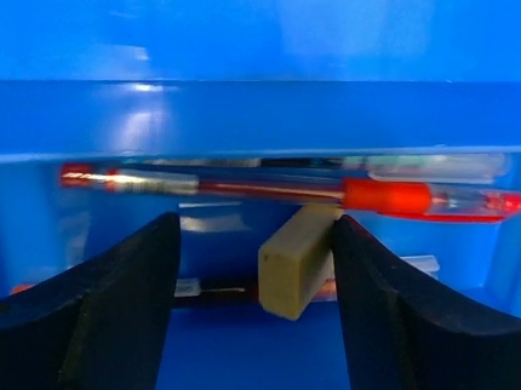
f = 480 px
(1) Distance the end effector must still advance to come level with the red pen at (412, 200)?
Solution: 0.9 centimetres forward.
